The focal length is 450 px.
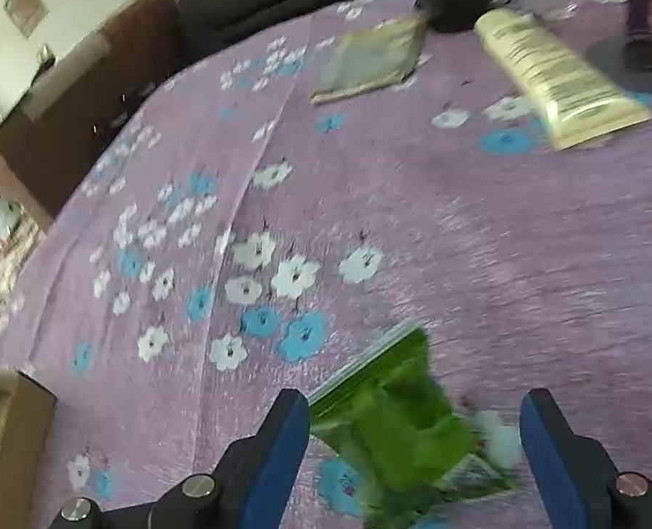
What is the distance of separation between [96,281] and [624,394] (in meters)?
0.363

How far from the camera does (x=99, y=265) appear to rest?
13.72 inches

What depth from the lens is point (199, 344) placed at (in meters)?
0.220

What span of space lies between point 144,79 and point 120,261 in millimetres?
1419

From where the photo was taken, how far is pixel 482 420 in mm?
130

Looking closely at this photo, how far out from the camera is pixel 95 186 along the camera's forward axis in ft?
1.611

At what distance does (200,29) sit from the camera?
4.630 feet

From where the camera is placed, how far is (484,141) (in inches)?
8.33

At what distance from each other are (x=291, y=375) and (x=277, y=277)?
0.057 m

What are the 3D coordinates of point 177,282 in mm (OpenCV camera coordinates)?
(-93, 10, 265)

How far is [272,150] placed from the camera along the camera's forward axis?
1.014ft

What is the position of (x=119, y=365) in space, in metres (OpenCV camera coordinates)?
(-0.131, 0.060, 0.250)

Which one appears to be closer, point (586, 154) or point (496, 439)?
point (496, 439)

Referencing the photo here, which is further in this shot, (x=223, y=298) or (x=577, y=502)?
(x=223, y=298)

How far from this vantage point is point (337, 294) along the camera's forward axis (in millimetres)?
195

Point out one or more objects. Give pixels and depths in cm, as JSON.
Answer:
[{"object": "flat packet", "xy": [371, 56], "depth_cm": 32.9}, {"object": "black stand", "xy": [645, 56], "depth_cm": 19.1}, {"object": "cream tube", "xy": [554, 79], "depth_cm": 19.3}, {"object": "dark green snack packet", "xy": [404, 429], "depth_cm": 11.0}]

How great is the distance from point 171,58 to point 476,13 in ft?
5.199

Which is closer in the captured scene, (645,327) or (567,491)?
(567,491)
